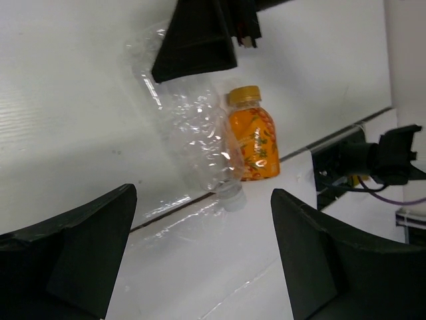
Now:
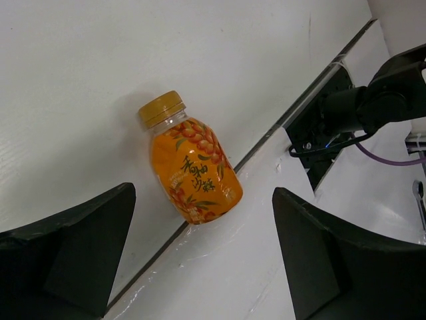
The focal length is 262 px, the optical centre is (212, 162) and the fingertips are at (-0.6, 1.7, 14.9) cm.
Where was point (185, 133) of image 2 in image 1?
[259, 113]
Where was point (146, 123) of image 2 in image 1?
[232, 100]
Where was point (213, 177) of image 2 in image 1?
[268, 150]
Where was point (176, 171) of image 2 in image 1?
[245, 137]
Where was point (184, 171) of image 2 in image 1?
[251, 138]
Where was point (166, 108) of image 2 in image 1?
[249, 94]
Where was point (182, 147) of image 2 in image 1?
[256, 121]
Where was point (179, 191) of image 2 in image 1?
[241, 151]
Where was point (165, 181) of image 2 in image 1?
[232, 142]
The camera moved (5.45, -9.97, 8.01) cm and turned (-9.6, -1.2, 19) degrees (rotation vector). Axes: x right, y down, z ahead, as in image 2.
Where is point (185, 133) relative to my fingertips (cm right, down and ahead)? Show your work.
In image 1: (259, 113)
Lens distortion: small
With the camera's turn undone = (259, 113) rotated by (9.6, 1.2, -19) degrees = (240, 52)
Shift in y = 52 - 133 = -81 px
Pixels from centre = 52 - 162 = -110 px
Depth = (focal length * move down - pixels from centre * move ahead) / shift = (262 * (-9.97) - (-110) * 8.01) / (-81) = (-2612.14 - (-881.1)) / (-81) = -1731.04 / (-81) = 21.4 cm
Right of the camera = (x - centre x) * depth / focal length = (185 - 212) * 21.4 / 262 = -2.2 cm
Down from the camera = (y - centre y) * depth / focal length = (133 - 162) * 21.4 / 262 = -2.4 cm
From the fingertips = (right, down, depth) - fingertips = (-2.2, -2.4, 21.4) - (-0.6, 1.7, 14.9) = (-1.6, -4.1, 6.5) cm
Between the fingers? no
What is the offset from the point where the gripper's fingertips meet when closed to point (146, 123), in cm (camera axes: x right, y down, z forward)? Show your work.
In image 1: (232, 100)
Lens distortion: small
With the camera's turn undone = (232, 100) rotated by (9.6, 1.2, -19) degrees = (209, 48)
Shift in y = 48 - 123 = -75 px
Pixels from centre = 48 - 162 = -114 px
Depth = (focal length * move down - pixels from centre * move ahead) / shift = (262 * (-9.97) - (-114) * 8.01) / (-75) = (-2612.14 - (-913.14)) / (-75) = -1699 / (-75) = 22.7 cm
Right of the camera = (x - centre x) * depth / focal length = (146 - 212) * 22.7 / 262 = -5.7 cm
Down from the camera = (y - centre y) * depth / focal length = (123 - 162) * 22.7 / 262 = -3.4 cm
From the fingertips = (right, down, depth) - fingertips = (-5.7, -3.4, 22.7) - (-0.6, 1.7, 14.9) = (-5.1, -5.1, 7.8) cm
Between the fingers? no
